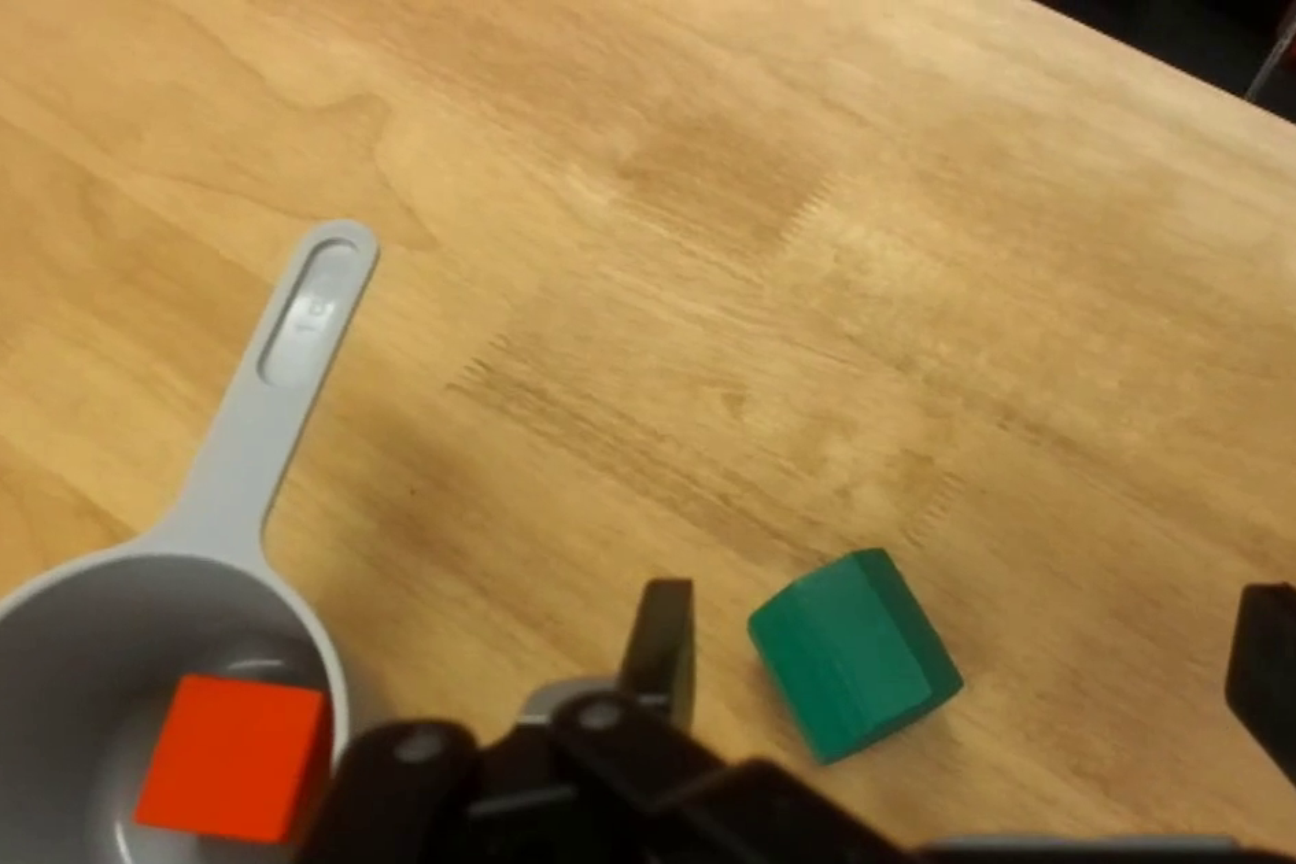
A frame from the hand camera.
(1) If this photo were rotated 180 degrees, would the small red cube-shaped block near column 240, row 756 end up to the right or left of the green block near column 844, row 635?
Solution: Right.
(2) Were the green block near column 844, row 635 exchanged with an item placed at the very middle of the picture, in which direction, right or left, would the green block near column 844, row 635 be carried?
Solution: Left.
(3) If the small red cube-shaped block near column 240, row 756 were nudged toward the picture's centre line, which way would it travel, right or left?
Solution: Right.
